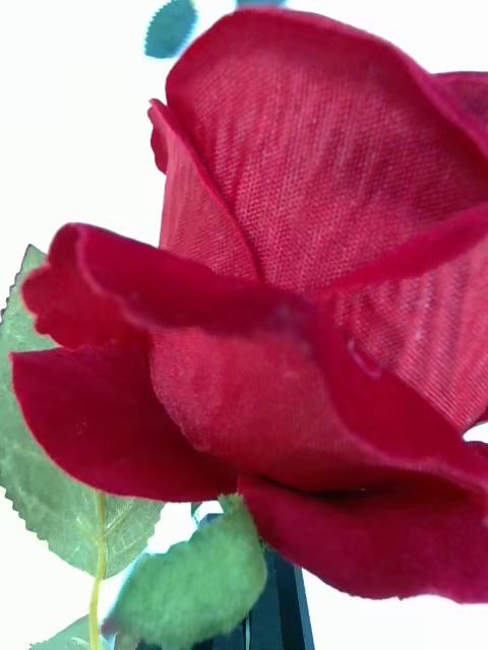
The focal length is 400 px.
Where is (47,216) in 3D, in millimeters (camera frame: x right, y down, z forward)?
(-138, -79, 285)

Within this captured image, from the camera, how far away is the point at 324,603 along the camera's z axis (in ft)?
1.077

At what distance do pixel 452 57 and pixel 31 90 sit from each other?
29.7cm

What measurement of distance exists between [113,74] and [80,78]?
2.3cm

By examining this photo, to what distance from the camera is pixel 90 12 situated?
26.8 centimetres

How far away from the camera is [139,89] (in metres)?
0.276

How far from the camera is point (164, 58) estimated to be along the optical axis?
273mm

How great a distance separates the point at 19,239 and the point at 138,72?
0.474 feet

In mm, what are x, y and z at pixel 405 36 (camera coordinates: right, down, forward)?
(117, -204, 277)

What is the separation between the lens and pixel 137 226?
288 mm

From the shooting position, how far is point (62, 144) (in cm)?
27.9

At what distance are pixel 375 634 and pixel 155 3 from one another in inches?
20.29

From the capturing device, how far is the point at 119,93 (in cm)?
27.6

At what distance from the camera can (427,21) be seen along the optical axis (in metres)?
0.276
